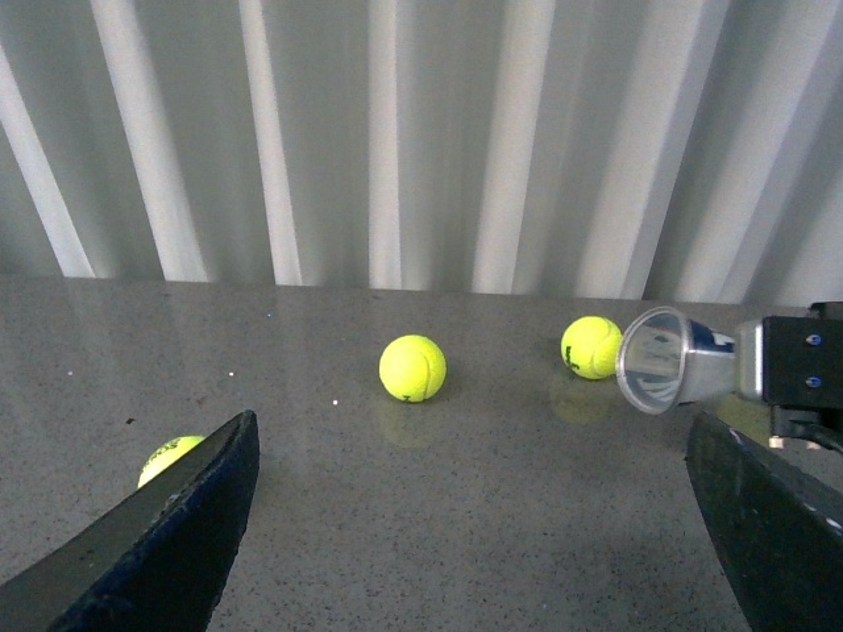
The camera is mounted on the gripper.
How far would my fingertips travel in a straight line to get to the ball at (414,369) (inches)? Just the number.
16
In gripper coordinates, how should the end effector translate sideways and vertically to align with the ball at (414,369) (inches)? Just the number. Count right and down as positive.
[-1, 9]
